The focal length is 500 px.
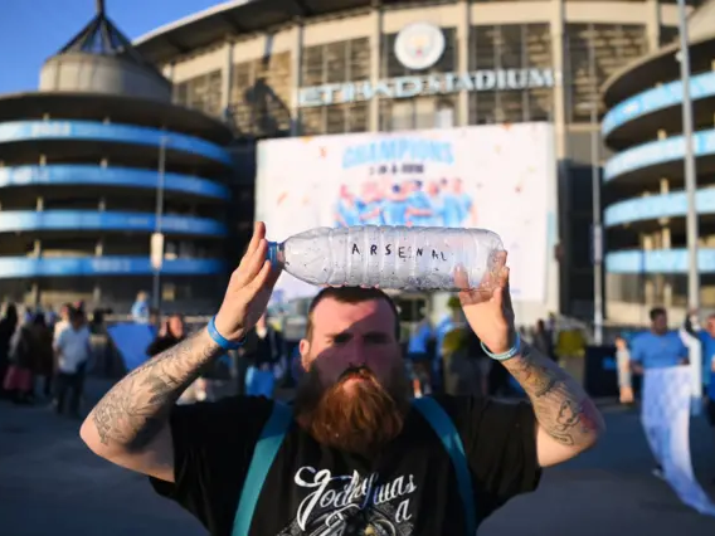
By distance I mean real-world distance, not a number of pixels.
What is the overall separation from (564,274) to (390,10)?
22.0 m

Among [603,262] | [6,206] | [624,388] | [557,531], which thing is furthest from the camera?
[6,206]

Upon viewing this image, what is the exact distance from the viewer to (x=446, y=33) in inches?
1352

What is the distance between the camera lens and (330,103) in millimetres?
35991

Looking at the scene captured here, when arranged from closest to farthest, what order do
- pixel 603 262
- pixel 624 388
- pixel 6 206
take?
pixel 624 388 < pixel 603 262 < pixel 6 206

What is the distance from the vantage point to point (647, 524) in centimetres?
427

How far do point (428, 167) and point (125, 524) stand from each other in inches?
685

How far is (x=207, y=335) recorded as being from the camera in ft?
4.82

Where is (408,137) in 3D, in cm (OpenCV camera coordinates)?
(209, -532, 2039)

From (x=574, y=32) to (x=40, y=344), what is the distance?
117 ft

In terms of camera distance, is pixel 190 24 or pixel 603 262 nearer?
pixel 603 262

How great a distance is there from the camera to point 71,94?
34.0 meters

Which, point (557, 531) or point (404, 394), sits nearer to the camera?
point (404, 394)

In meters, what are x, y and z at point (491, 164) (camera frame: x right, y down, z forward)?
(5.12, -3.96, 18.98)

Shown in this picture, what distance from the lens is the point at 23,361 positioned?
9.34m

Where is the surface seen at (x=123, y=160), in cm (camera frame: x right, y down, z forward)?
(-1717, -793, 3725)

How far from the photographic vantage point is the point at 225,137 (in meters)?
40.1

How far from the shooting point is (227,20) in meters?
39.0

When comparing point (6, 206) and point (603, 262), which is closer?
point (603, 262)

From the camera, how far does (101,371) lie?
501 inches

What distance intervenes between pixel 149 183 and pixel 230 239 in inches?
307

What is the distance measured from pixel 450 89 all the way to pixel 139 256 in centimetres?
2492

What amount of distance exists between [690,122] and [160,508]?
14462 mm
